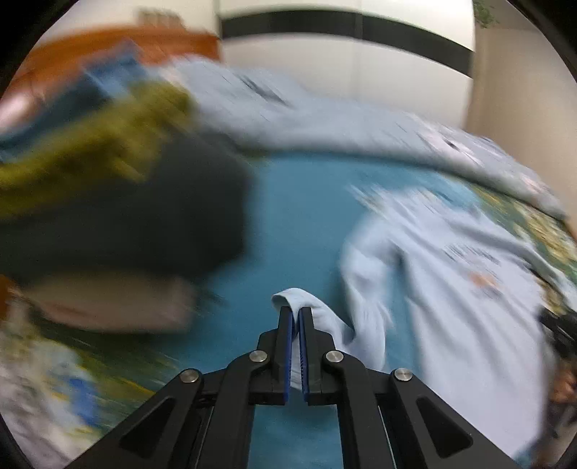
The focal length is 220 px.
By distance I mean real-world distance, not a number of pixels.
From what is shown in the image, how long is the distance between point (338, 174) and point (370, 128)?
0.26 metres

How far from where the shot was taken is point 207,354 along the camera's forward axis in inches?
7.74

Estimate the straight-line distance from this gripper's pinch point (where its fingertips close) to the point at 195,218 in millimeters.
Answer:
83

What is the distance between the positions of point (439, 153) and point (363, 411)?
700mm

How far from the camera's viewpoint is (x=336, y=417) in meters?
0.15

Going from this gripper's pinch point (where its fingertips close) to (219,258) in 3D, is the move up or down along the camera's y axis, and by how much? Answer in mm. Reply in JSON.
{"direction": "up", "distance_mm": 32}

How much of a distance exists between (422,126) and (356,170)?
53.5cm

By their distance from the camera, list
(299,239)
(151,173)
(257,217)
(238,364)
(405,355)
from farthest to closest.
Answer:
(257,217)
(299,239)
(405,355)
(151,173)
(238,364)

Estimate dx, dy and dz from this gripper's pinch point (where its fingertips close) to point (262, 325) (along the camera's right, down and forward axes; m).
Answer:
(-0.031, 0.041, 0.094)

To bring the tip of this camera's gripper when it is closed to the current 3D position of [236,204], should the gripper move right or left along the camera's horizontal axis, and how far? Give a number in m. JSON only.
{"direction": "left", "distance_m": 0.036}

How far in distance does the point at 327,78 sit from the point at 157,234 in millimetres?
1826

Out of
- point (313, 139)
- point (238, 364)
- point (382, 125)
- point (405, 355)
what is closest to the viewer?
point (238, 364)

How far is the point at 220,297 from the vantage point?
9.81 inches

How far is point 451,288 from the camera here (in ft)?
0.79

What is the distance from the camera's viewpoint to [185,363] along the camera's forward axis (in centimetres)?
18.7

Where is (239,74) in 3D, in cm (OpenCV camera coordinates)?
(-20.9, -71.9, 65.7)

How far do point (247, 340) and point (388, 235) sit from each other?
0.24 metres

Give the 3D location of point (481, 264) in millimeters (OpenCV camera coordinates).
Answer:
(317, 19, 270)

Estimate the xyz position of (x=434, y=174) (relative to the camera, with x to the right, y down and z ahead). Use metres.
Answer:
(0.408, -0.225, 0.509)

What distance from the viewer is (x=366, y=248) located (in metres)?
0.29

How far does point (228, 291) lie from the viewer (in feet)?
0.84

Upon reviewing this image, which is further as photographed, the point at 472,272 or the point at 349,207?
the point at 349,207

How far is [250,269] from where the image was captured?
281 mm

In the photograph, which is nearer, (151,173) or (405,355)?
(151,173)

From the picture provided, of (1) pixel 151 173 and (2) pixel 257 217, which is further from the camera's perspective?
(2) pixel 257 217

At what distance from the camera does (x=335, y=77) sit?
1.29m

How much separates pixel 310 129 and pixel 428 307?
1.737ft
